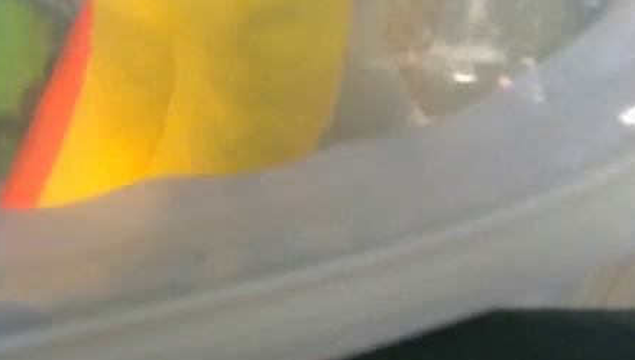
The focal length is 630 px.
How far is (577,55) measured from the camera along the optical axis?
264mm

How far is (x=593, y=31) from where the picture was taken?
262 mm

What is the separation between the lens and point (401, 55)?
26.8 centimetres

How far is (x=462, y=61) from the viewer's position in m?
0.27

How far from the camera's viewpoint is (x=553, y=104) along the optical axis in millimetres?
263
